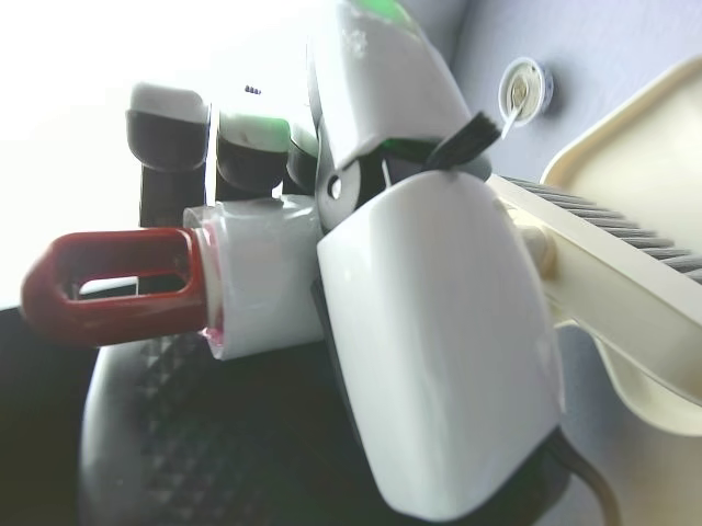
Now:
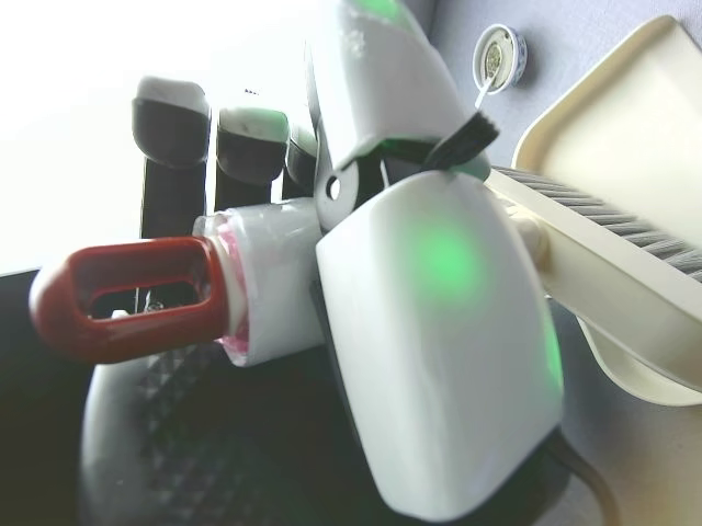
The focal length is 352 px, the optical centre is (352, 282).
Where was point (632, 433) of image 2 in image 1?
[653, 459]
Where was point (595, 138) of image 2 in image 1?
[620, 172]
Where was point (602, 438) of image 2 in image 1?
[622, 463]
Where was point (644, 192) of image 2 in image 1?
[669, 227]
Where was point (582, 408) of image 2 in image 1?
[603, 432]
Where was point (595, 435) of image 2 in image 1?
[615, 459]
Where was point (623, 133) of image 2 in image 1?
[649, 169]
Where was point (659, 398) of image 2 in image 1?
[681, 428]
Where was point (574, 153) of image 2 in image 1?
[599, 185]
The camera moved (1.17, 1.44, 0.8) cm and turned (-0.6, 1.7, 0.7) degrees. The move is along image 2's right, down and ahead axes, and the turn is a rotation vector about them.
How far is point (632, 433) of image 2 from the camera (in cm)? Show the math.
Match in image 1: (653, 459)
Lens distortion: too large to triangulate
Depth by eye ≈ 22.6 cm
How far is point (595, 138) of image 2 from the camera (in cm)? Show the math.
Match in image 1: (620, 172)
Lens distortion: too large to triangulate
Depth by eye ≈ 20.2 cm
